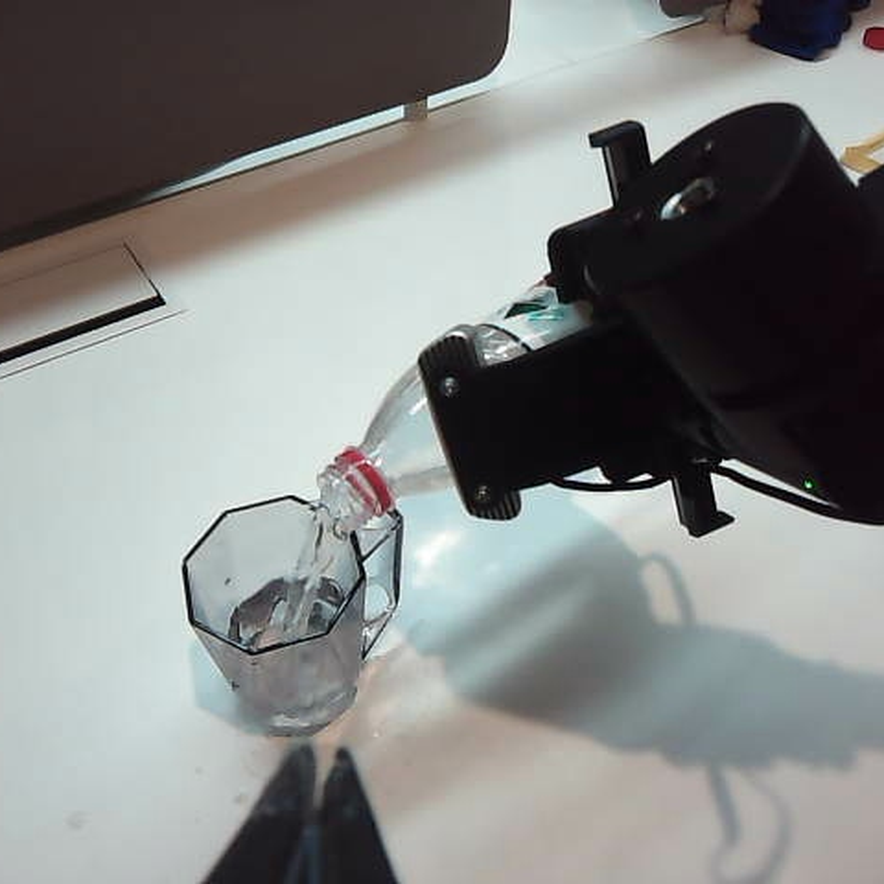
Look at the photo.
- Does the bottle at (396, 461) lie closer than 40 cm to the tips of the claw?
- yes
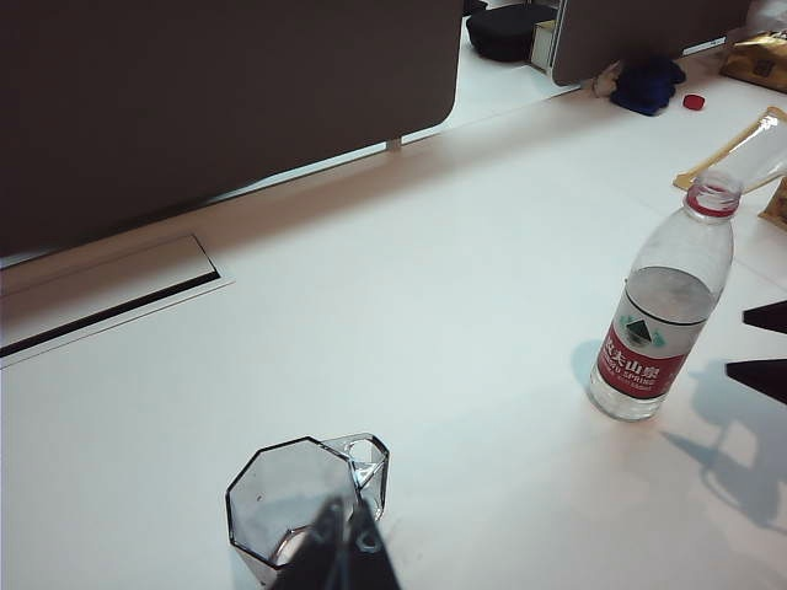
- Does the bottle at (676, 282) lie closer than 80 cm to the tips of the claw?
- yes
